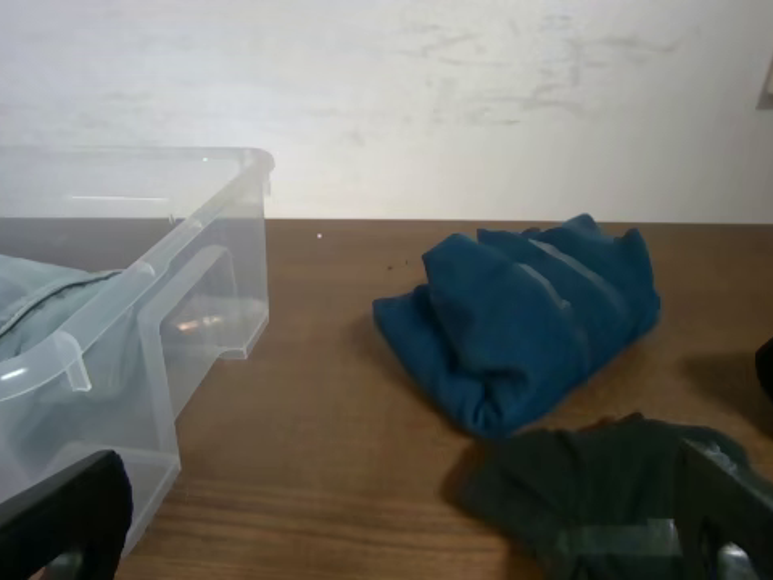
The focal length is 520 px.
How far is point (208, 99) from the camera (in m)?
0.573
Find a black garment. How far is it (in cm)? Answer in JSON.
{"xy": [562, 484], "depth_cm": 25.4}
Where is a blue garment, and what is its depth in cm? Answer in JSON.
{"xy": [537, 298], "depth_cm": 30.5}
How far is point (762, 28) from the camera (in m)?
0.486
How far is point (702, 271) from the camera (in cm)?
49.2
